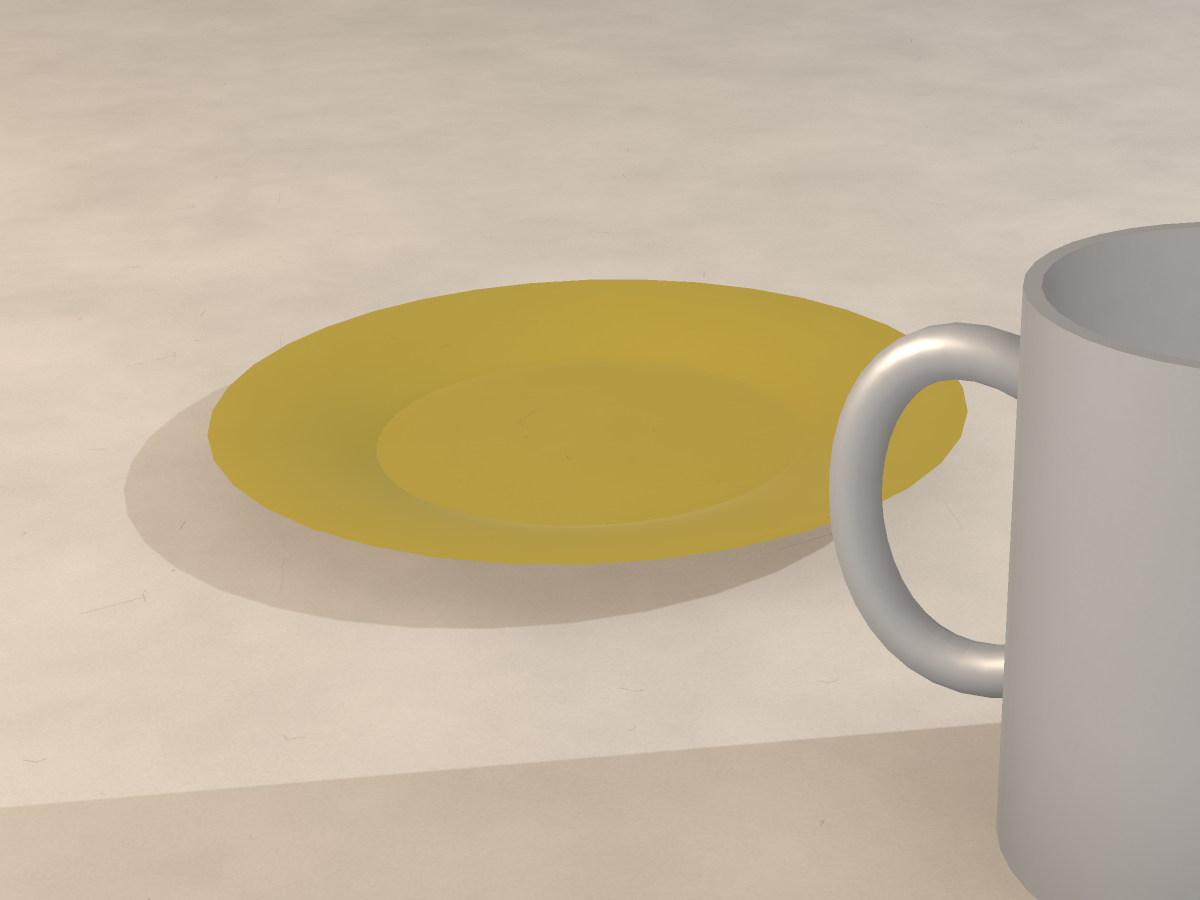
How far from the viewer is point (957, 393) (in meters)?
0.540

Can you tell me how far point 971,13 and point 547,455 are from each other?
0.588m

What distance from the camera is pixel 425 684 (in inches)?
17.24

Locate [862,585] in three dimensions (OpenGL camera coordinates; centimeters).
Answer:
(4.8, -2.5, -38.7)

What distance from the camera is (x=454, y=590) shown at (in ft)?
1.567

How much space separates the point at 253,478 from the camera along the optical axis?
0.505 meters

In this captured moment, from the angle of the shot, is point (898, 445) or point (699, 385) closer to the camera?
point (898, 445)

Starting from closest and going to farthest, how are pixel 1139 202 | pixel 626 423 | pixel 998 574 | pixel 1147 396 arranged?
pixel 1147 396, pixel 998 574, pixel 626 423, pixel 1139 202

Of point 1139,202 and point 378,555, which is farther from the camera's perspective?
point 1139,202

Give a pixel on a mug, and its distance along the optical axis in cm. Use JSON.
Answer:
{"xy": [1071, 560], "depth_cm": 33.3}

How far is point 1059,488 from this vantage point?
332 millimetres

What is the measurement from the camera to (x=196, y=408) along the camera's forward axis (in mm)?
586

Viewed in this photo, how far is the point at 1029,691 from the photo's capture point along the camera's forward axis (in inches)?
13.87

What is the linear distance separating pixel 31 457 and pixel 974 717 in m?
0.270

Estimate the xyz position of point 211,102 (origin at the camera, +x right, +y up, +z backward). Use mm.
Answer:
(-171, 153, -923)

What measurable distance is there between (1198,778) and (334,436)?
273 mm

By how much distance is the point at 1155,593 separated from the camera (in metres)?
0.322

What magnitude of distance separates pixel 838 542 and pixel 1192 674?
0.081m
